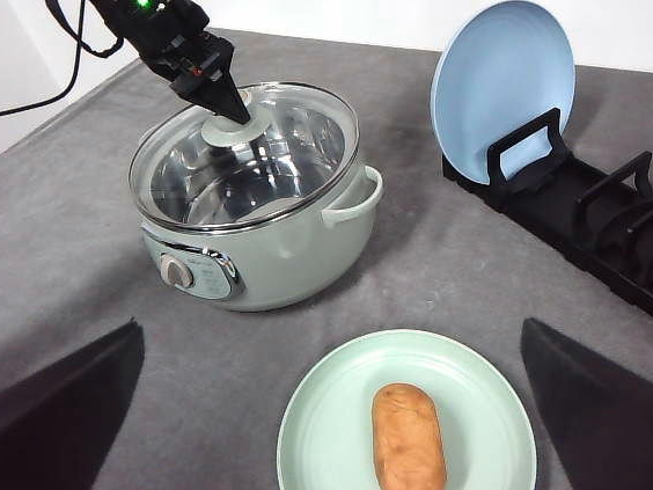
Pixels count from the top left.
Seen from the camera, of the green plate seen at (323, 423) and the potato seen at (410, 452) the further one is the green plate.
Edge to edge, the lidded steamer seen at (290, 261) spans 22.2cm.
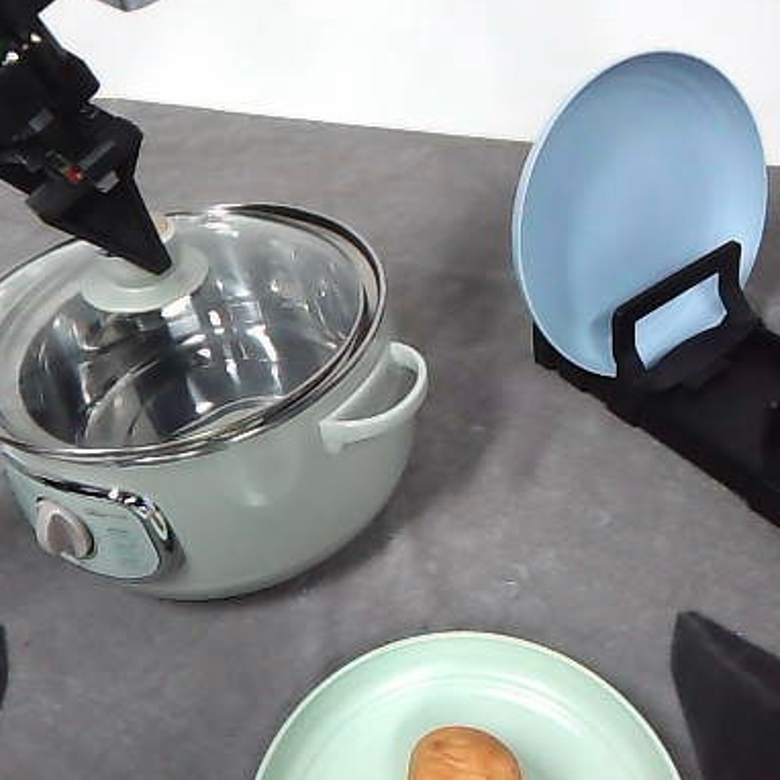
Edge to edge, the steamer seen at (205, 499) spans 23.2cm.
